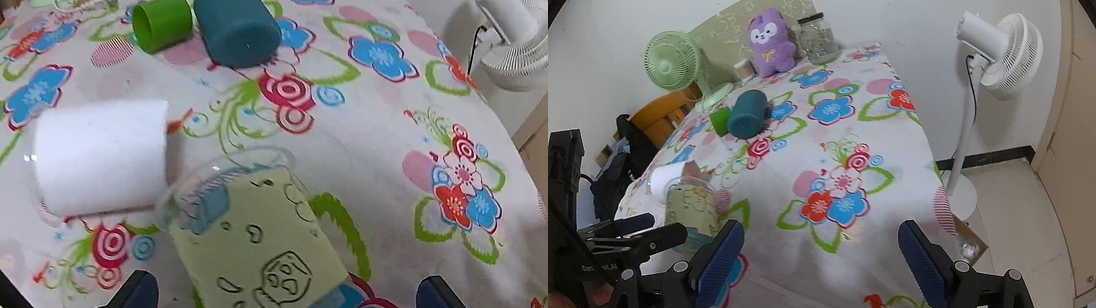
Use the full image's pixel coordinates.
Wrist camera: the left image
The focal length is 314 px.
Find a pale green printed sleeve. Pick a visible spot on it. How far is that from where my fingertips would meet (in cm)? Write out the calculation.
Where the fingertips would meet: at (284, 266), depth ≈ 13.1 cm
Pale green printed sleeve: at (251, 245), depth ≈ 11.6 cm
Ahead = object depth − fingertip depth = 11.6 − 13.1 = -1.5 cm
Right of the fingertips ≈ -1.2 cm
Down from the fingertips ≈ -1.2 cm
Total distance = √(ahead² + right² + down²) = √((-1.5)² + (-1.2)² + (-1.2)²) = 2.3 cm
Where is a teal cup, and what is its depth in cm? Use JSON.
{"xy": [236, 26], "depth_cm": 23.1}
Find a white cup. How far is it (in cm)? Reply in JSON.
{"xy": [101, 156], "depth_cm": 14.1}
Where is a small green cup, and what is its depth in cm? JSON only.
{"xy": [161, 23], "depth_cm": 25.0}
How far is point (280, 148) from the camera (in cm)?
22.5
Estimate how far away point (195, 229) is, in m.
0.122
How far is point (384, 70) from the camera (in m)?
0.299
